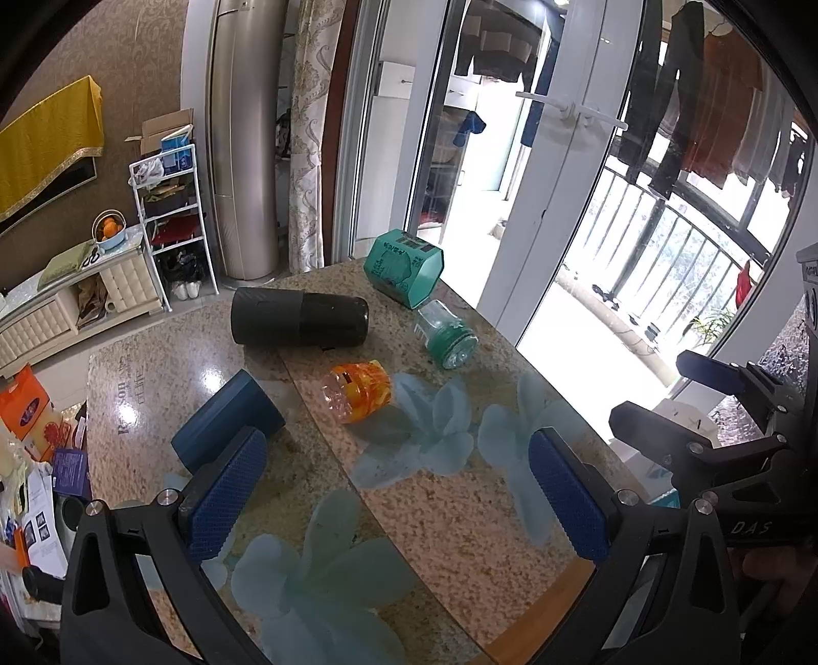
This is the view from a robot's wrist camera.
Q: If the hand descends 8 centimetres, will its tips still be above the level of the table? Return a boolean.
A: true
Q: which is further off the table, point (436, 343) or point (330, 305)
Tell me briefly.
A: It's point (330, 305).
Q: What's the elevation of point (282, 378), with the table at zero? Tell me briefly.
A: Its height is 0.0 centimetres.
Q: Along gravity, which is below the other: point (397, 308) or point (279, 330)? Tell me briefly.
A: It's point (397, 308).
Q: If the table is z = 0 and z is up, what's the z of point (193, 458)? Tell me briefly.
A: It's 5.0 centimetres up.
